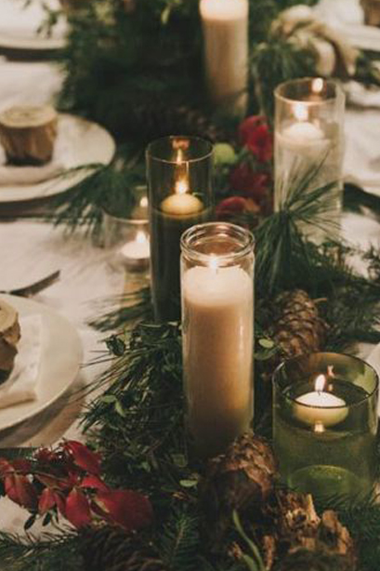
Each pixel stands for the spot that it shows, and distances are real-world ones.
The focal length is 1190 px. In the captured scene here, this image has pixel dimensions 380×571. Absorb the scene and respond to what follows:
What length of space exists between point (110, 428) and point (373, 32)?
3.67 feet

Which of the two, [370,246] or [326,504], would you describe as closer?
[326,504]

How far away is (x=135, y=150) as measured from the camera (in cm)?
159

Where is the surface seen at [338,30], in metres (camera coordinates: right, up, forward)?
(0.24, 0.42, 1.92)

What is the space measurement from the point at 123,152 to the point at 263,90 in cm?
21

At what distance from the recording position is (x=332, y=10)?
201 cm

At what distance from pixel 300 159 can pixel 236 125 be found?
1.03 feet

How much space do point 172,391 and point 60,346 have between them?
0.16 m

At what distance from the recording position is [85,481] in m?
0.87

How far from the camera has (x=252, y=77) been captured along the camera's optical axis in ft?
5.21

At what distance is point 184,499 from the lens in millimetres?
909

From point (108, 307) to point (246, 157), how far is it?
0.92ft

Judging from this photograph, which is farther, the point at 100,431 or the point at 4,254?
the point at 4,254

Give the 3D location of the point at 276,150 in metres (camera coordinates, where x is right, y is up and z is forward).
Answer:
(0.09, 0.15, 1.29)

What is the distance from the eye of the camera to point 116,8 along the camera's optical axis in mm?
1726

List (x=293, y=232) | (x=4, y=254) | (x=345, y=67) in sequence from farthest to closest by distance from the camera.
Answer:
(x=345, y=67) → (x=4, y=254) → (x=293, y=232)

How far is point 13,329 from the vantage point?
107 cm

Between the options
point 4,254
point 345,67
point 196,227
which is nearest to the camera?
point 196,227

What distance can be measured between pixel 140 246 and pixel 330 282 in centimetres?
24

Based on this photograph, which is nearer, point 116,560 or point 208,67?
point 116,560

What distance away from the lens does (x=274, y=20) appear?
1689 mm

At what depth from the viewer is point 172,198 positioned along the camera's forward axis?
1107 millimetres

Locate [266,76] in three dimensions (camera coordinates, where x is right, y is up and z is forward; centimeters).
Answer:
(10, 28, 158)
